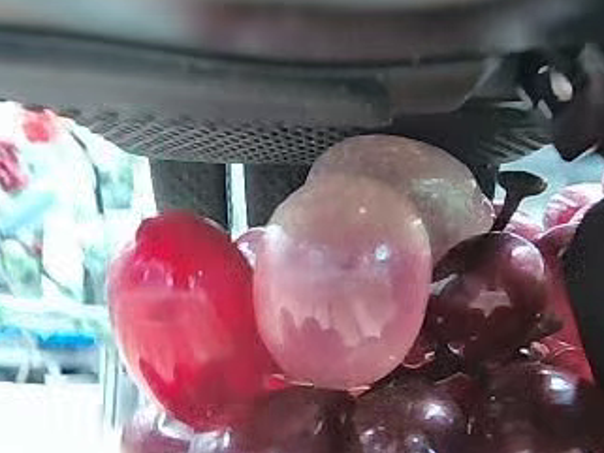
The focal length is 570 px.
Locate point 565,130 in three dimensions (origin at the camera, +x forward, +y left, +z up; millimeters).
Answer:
(67, -30, 10)

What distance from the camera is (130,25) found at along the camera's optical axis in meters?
0.057

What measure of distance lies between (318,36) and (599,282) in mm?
44

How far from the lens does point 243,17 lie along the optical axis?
56 mm

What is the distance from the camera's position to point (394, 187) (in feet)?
0.260

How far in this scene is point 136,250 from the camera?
80 millimetres

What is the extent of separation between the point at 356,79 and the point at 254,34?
1.1 cm

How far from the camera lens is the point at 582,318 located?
7.4 cm

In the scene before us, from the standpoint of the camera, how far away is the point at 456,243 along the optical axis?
84 millimetres

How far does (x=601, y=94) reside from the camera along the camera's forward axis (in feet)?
0.201

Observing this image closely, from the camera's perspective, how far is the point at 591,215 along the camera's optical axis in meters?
0.069

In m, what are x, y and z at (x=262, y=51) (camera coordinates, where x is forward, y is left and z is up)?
(0.059, 0.004, 0.016)

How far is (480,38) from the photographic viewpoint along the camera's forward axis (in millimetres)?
56

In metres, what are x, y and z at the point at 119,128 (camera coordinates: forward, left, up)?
(0.080, 0.024, 0.012)

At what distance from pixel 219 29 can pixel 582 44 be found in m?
0.034
